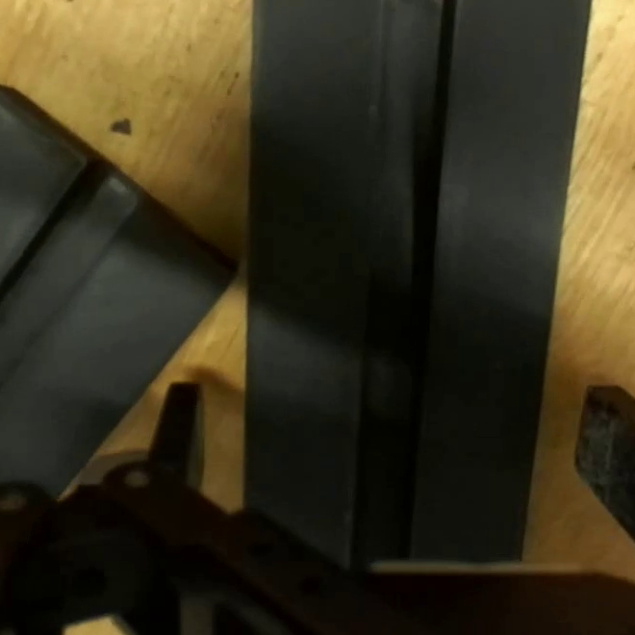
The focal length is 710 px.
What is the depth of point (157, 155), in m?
0.157
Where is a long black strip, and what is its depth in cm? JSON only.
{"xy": [316, 146], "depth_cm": 14.0}
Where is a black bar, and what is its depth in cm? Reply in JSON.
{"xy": [516, 12], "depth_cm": 13.3}
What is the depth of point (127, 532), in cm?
10.8
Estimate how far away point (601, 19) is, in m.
0.147
